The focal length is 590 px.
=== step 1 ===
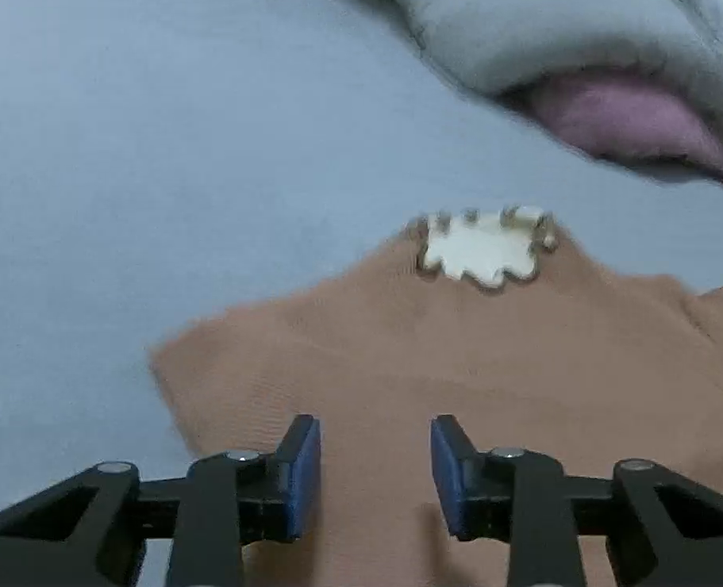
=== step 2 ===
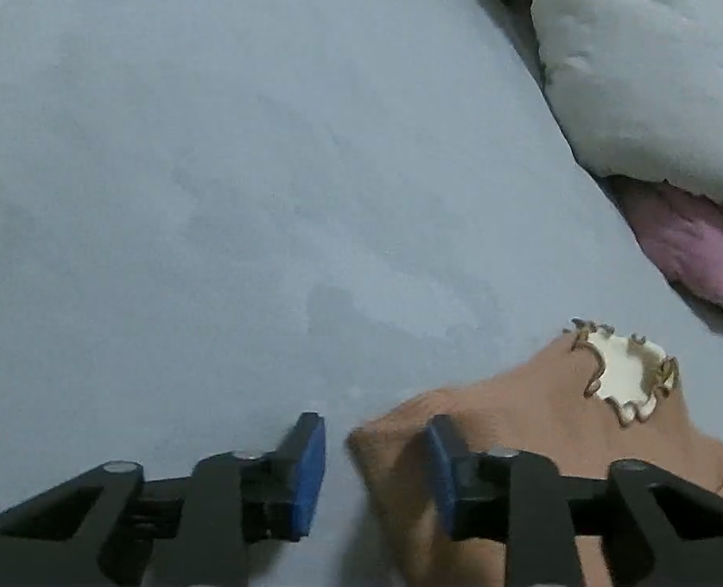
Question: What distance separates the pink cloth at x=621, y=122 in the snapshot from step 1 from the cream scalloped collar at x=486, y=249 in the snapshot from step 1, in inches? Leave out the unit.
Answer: 10.9

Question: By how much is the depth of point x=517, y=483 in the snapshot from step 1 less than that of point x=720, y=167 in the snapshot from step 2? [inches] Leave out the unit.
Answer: 14.3

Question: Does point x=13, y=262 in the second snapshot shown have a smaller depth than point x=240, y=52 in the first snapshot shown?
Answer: Yep

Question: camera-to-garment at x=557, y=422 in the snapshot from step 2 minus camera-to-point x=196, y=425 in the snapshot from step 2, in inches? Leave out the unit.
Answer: 3.2

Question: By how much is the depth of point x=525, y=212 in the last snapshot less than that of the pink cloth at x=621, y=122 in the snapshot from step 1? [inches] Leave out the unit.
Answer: 5.0

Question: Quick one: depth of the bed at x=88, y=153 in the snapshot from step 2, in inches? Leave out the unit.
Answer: 6.6

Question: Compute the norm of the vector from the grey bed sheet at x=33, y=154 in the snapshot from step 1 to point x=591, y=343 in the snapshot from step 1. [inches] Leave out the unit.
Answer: 13.1

